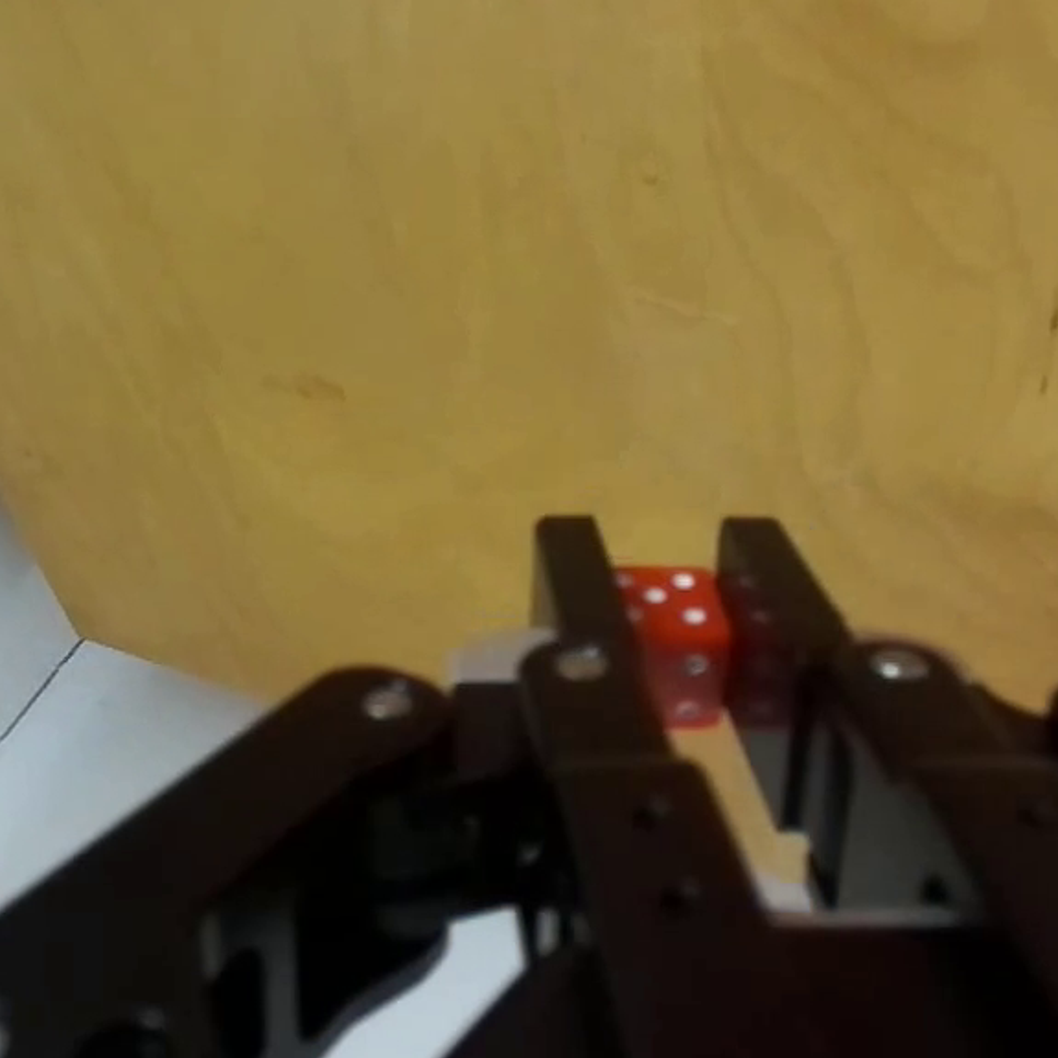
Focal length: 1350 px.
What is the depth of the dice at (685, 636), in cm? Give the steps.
True size ≈ 1.9 cm
Opposite edges: (663, 568), (715, 723)
Size in the image = sqrt((715 - 663)^2 + (723 - 568)^2) = 163 px
Distance from the camera = focal length * true size / size in the image = 1350 * 1.9 / 163 = 15.7 cm
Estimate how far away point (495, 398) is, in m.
0.36
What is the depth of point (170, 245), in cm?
37.6
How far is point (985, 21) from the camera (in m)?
0.23
